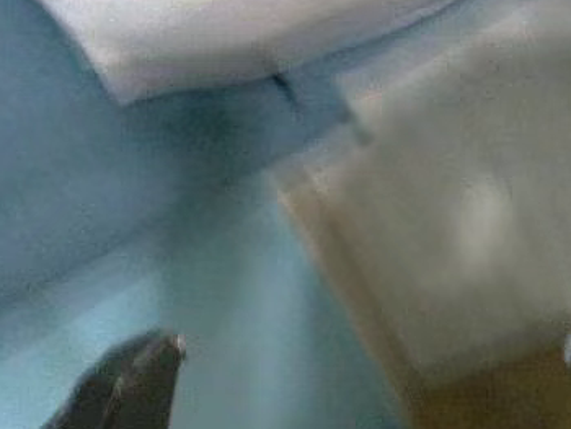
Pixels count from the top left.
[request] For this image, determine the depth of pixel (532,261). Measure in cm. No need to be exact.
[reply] Approximately 67 centimeters.
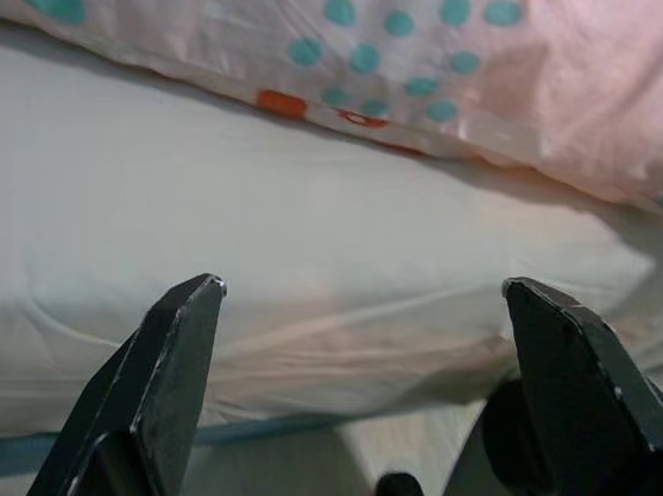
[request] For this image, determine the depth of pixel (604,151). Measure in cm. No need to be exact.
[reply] Approximately 27 centimeters.
